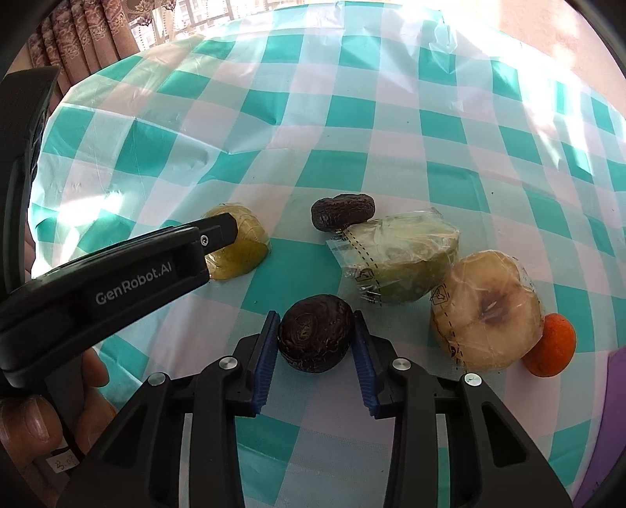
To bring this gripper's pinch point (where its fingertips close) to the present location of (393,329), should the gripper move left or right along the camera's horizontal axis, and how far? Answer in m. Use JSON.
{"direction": "right", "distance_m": 0.042}

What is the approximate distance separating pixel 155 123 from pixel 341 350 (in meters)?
0.269

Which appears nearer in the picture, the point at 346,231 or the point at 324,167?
the point at 346,231

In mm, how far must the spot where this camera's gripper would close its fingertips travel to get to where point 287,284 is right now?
34

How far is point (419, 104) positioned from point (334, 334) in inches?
11.80

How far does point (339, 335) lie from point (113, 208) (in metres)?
0.268

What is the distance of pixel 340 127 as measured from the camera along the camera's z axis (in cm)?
24.5

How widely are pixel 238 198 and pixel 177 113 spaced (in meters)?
0.134

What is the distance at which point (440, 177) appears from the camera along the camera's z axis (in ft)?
0.608

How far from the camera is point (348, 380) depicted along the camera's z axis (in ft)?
0.371

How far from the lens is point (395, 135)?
0.226m

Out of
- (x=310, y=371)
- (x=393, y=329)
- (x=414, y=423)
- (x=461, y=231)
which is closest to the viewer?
(x=414, y=423)

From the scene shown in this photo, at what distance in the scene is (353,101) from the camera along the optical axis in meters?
0.252

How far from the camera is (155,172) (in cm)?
20.6

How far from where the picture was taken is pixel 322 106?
25.6cm

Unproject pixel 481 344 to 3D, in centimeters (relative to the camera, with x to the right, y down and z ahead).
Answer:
(7.5, 3.8, 8.5)

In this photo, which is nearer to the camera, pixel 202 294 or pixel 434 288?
pixel 434 288

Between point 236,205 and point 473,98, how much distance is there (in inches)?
12.89

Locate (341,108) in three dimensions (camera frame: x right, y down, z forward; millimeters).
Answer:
(33, -184, 252)

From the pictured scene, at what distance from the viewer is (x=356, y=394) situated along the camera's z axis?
108 millimetres

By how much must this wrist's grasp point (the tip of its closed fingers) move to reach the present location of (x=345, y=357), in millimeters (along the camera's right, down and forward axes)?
(15, 16, -9)

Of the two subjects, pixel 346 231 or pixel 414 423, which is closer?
pixel 414 423

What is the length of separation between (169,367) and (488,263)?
197 mm

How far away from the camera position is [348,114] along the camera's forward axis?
0.818 ft

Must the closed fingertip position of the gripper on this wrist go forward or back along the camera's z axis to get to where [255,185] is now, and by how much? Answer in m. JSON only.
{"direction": "forward", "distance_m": 0.077}

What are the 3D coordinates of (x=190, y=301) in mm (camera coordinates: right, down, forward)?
(-86, 29, 150)

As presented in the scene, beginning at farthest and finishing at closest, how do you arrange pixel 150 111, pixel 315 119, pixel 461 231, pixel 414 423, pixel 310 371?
1. pixel 315 119
2. pixel 150 111
3. pixel 461 231
4. pixel 310 371
5. pixel 414 423
